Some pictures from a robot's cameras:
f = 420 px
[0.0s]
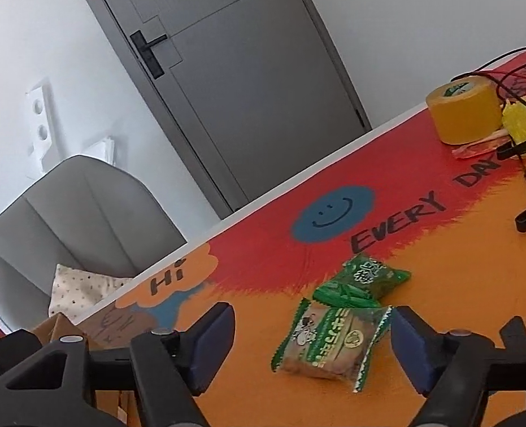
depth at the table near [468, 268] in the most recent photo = 27 cm.
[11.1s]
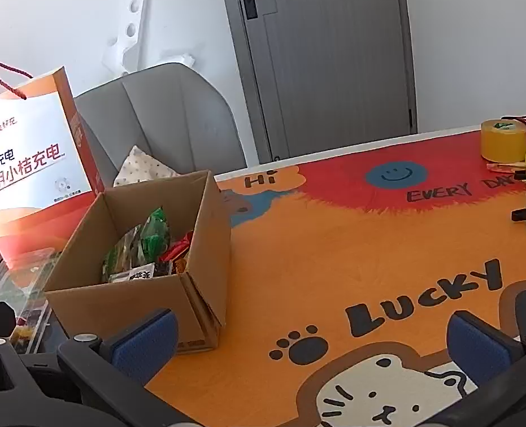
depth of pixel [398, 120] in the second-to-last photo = 53 cm.
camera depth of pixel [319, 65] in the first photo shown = 184 cm.
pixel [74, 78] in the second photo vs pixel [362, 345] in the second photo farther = Pixel [74, 78] in the second photo.
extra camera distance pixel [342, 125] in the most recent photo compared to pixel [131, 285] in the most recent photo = 176 cm.
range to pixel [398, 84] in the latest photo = 200 cm.
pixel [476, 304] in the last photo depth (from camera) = 35 cm.
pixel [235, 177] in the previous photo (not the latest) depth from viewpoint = 196 cm.
